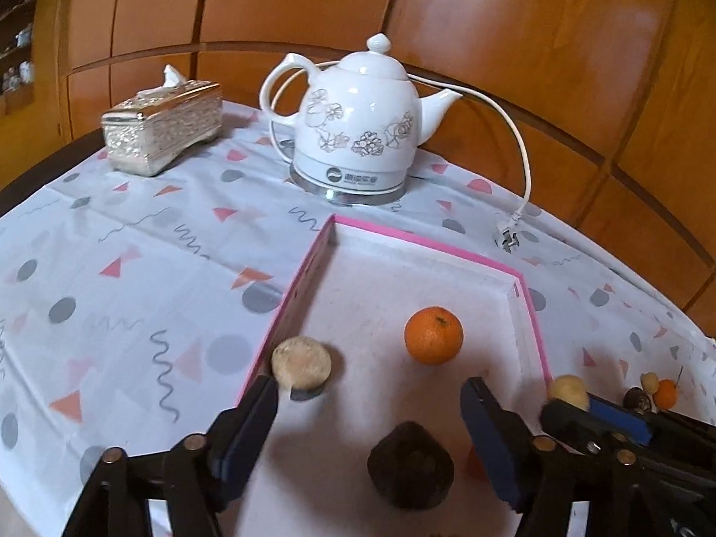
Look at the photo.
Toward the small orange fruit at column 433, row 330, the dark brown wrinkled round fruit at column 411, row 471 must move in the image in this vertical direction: up.
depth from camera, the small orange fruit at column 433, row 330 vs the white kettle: closer
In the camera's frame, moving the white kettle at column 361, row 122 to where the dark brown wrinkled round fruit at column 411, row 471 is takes 2.8 cm to the right, 26.1 cm down and 14.7 cm back.
